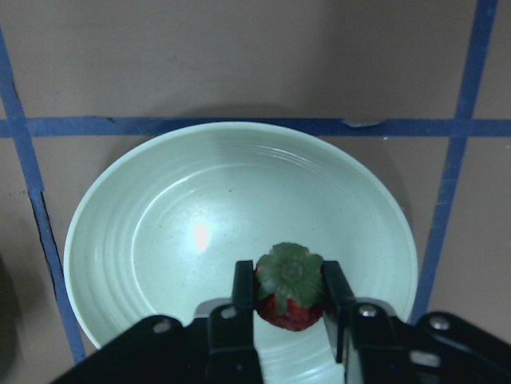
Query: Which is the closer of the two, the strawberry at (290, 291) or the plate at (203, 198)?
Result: strawberry
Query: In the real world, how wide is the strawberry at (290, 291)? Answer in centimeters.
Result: 2.4
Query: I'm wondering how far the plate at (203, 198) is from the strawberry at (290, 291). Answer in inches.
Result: 3.9
